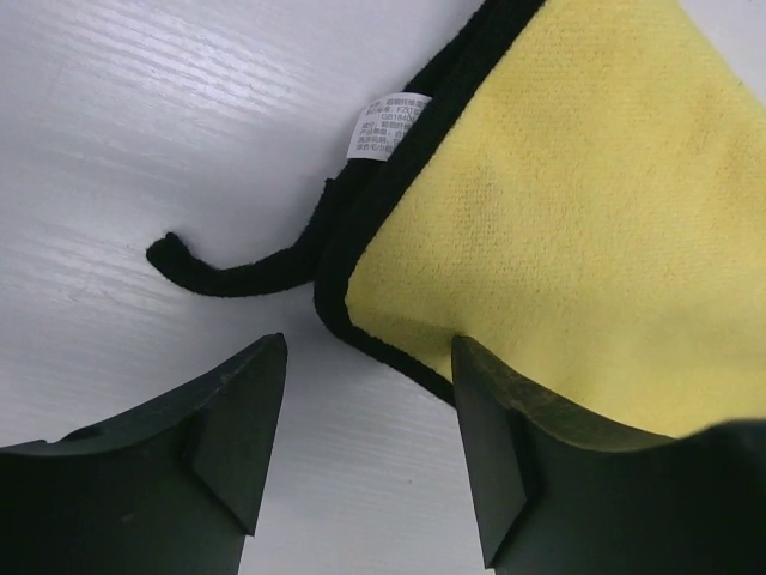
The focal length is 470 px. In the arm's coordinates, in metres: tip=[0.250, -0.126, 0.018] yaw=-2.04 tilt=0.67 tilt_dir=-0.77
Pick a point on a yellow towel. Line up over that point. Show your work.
Yellow towel: at (578, 230)
Spot straight below the gripper: (367, 345)
Offset right in the picture ≈ 0.066 m
Offset up in the picture ≈ 0.035 m
Picture right, in the arm's axes = (cos(yaw), sin(yaw)) = (cos(-2.04), sin(-2.04)) = (-0.452, -0.892)
Picture up, in the arm's axes = (-sin(yaw), cos(yaw)) = (0.892, -0.452)
Move = offset right · picture right + offset up · picture up = 0.066 · (-0.452, -0.892) + 0.035 · (0.892, -0.452) = (0.001, -0.075) m
Goal = tip + move = (0.250, -0.126) + (0.001, -0.075) = (0.251, -0.201) m
Length of the move = √(0.001² + (-0.075)²) = 0.075 m
Lined up before the move (within 0.02 m)? 0.075 ≥ 0.02, so no
